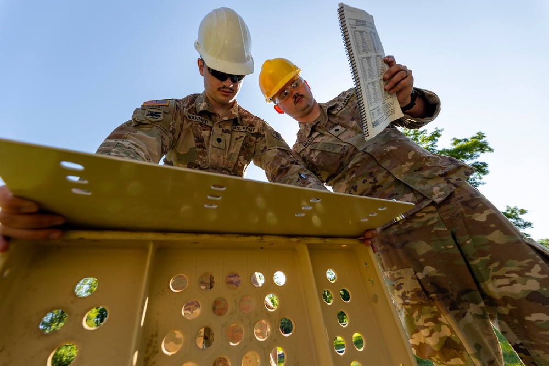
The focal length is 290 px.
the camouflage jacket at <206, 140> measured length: 0.717 metres
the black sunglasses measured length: 0.162 metres
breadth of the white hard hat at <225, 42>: 0.253 metres
